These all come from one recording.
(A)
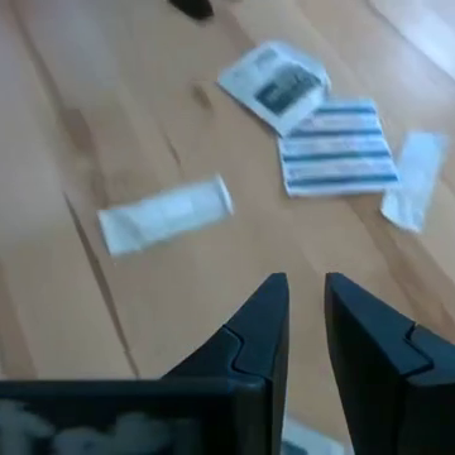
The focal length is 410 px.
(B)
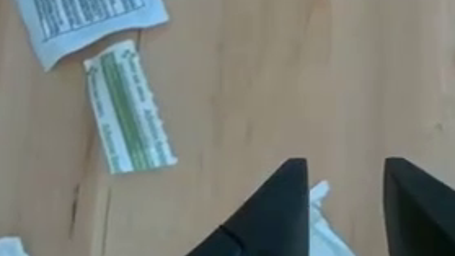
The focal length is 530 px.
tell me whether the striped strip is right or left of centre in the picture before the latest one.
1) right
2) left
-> 1
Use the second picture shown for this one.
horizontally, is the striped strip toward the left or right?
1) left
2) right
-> 1
